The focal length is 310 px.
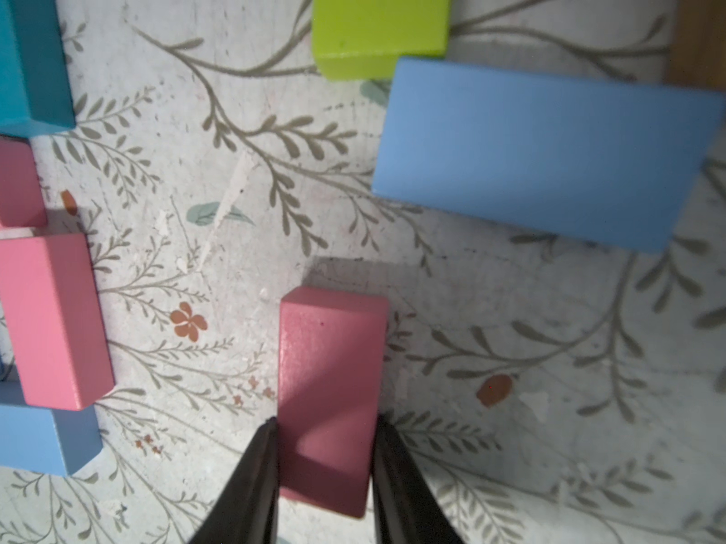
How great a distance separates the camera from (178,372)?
0.359ft

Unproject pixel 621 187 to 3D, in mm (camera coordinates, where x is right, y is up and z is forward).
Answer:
(51, 16, 66)

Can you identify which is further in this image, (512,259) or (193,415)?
(193,415)

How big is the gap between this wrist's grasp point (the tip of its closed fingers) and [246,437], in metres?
0.038

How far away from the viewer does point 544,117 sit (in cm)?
6.6

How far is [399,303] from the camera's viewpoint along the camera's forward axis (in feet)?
0.302

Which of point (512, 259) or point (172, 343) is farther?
point (172, 343)

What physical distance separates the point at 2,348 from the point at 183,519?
0.361 feet

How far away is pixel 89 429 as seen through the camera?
11.7cm

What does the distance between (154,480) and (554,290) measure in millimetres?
162

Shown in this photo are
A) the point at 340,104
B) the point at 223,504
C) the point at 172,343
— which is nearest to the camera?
the point at 223,504

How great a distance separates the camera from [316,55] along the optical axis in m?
0.070

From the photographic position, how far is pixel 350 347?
0.261ft

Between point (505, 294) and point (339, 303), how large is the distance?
4.5cm

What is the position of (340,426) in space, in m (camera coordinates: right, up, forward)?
(-0.007, -0.039, 0.084)

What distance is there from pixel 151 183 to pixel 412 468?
0.370 ft

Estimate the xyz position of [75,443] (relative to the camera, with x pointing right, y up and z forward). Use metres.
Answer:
(-0.116, -0.065, 0.112)

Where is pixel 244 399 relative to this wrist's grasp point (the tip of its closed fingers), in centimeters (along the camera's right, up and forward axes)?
(-3.3, 0.6, 1.2)

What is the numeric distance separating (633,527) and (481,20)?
0.131 metres

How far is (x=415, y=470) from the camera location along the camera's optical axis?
7.4 centimetres

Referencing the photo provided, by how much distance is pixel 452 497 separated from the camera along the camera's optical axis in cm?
10.1

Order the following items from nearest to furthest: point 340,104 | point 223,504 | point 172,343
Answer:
point 223,504, point 340,104, point 172,343

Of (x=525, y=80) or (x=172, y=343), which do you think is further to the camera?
(x=172, y=343)

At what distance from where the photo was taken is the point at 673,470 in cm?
8.9

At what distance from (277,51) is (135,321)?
0.102m

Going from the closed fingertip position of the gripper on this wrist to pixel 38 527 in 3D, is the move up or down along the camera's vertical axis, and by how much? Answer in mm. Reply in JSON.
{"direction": "down", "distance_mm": 74}

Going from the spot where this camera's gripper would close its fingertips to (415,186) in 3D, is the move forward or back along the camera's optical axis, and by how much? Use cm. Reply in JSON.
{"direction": "back", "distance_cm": 2.4}
